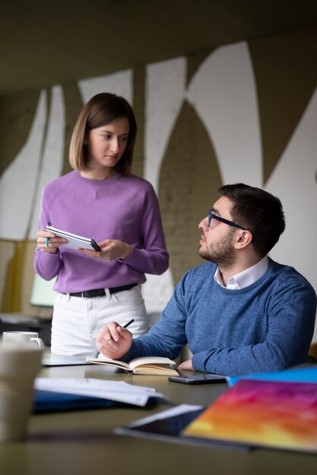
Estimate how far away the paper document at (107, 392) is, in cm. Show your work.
Opposite edges: (37, 378), (163, 398)
Actual size across the line of sight ≈ 21.5 cm
Size in the image = √((163 − 37)² + (398 − 378)²) = 128 px
Focal length ≈ 630 px
Depth = focal length × actual size ÷ size in the image = 630 × 21.5 ÷ 128 = 105.8 cm
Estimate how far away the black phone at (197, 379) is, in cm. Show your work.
Opposite edges: (168, 378), (226, 378)
Actual size across the line of sight ≈ 12.9 cm
Size in the image = 226 − 168 = 58 px
Depth = focal length × actual size ÷ size in the image = 630 × 12.9 ÷ 58 = 140.1 cm
